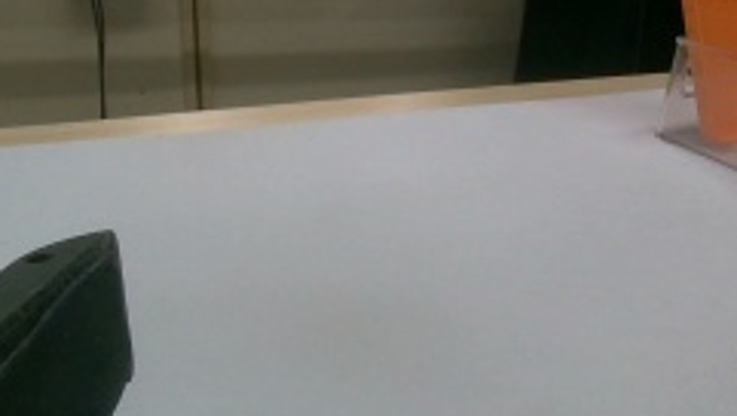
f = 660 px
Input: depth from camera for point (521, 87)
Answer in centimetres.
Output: Somewhere near 65.0 cm.
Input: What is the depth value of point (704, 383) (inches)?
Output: Maybe 9.7 in.
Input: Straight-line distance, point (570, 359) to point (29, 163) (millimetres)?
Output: About 308 mm.
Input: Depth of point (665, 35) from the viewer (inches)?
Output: It's roughly 53.8 in from the lens.
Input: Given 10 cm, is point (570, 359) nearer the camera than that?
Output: no
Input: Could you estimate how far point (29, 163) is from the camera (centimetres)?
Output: Depth: 37.5 cm.
